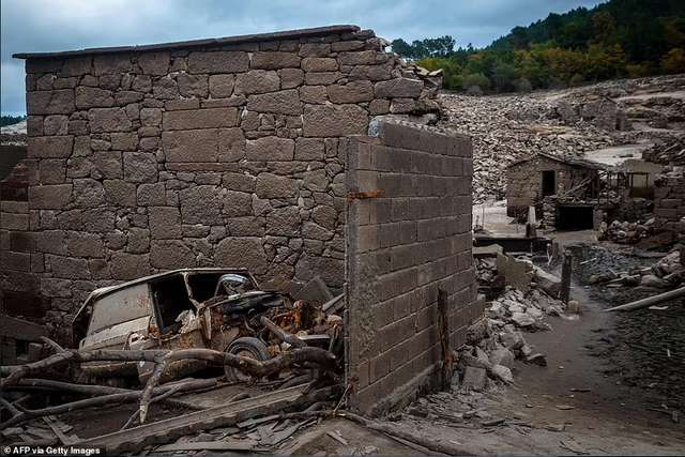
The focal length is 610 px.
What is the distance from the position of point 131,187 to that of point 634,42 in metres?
67.1

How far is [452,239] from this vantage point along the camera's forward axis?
7562 mm

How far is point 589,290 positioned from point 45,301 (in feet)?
38.9

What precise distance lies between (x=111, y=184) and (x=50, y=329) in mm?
2328

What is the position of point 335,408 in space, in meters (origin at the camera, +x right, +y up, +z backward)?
(-0.06, -1.53, -5.19)

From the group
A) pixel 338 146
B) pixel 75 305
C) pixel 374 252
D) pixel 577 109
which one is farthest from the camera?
pixel 577 109

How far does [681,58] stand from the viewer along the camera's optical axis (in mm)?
56031

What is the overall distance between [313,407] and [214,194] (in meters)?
3.50

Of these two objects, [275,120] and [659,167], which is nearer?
[275,120]

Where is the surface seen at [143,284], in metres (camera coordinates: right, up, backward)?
(-2.19, -0.61, -6.73)

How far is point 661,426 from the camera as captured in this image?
6422 millimetres

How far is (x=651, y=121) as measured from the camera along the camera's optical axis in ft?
155

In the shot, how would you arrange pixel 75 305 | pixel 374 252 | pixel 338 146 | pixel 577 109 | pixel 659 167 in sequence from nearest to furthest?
1. pixel 374 252
2. pixel 338 146
3. pixel 75 305
4. pixel 659 167
5. pixel 577 109

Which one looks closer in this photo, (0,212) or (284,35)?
(284,35)

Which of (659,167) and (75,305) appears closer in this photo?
(75,305)

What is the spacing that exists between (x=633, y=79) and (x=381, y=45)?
59.9 metres

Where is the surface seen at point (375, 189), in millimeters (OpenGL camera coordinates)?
(296, 349, -5539)

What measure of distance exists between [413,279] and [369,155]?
158 centimetres

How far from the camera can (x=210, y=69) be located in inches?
299

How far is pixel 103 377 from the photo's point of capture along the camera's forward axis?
6500 mm

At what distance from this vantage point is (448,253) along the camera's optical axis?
7.43 metres

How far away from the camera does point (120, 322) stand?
21.9ft

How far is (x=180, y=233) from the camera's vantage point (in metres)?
7.94
